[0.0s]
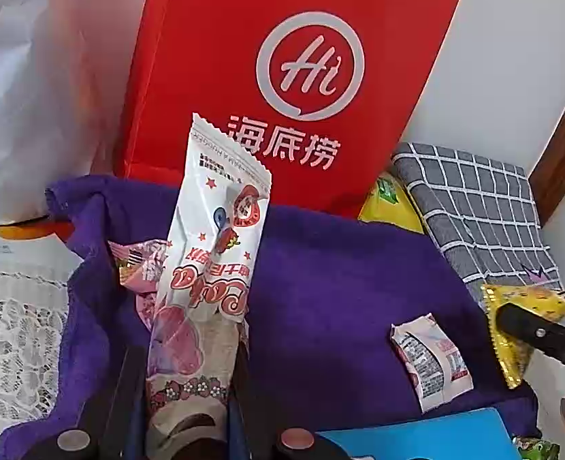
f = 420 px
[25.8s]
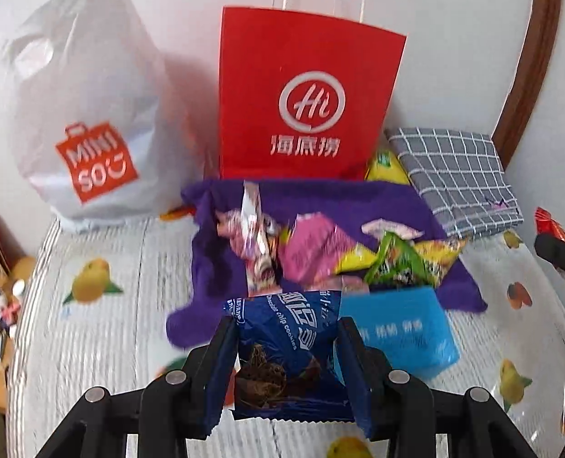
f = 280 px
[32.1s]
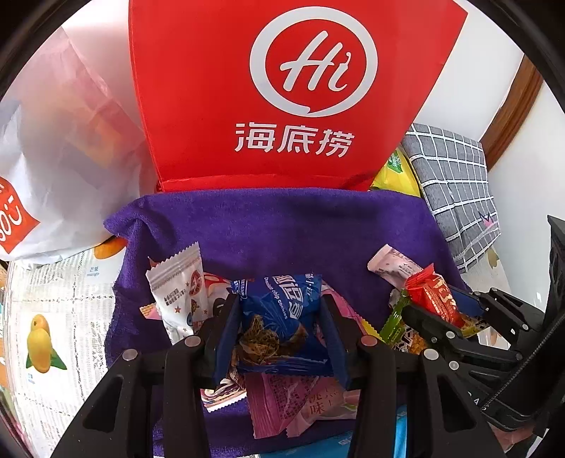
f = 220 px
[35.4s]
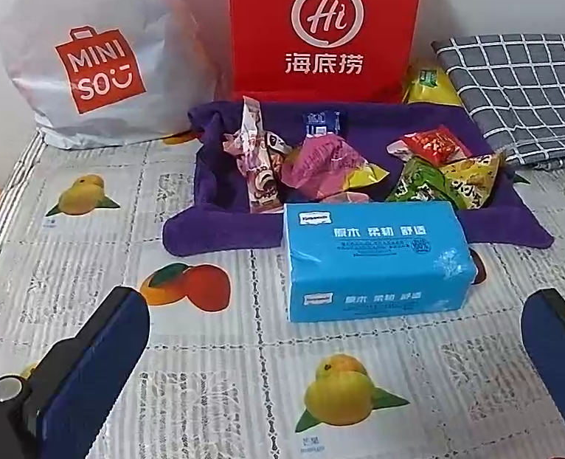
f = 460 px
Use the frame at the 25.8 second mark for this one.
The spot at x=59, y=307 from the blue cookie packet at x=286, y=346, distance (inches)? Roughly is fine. 12 in
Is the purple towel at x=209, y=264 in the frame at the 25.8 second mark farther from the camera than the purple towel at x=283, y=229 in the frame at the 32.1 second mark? Yes
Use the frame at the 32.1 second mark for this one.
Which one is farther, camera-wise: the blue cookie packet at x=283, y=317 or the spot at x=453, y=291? The spot at x=453, y=291
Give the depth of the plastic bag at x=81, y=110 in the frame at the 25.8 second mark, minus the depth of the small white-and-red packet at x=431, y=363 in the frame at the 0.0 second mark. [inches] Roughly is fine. -3 in
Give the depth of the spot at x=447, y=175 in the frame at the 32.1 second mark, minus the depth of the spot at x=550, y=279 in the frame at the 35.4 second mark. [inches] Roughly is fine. -6 in
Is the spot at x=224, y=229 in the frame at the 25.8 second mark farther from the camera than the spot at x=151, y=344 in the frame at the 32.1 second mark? Yes
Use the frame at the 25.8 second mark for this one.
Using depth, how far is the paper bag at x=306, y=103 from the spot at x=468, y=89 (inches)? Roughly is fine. 17 in
